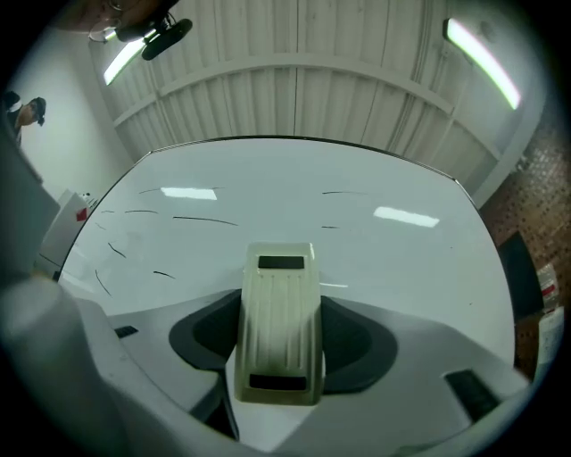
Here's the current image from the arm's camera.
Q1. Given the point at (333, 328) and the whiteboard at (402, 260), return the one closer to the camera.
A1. Closer: the point at (333, 328)

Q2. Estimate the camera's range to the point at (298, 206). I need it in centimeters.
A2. It's 17.9cm away.

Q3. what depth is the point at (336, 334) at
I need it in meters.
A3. Maybe 0.064m.

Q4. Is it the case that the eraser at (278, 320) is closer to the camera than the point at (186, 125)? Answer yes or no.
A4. yes

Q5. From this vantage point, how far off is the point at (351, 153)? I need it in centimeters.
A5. Roughly 27.5cm.

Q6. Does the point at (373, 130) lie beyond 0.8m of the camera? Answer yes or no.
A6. yes

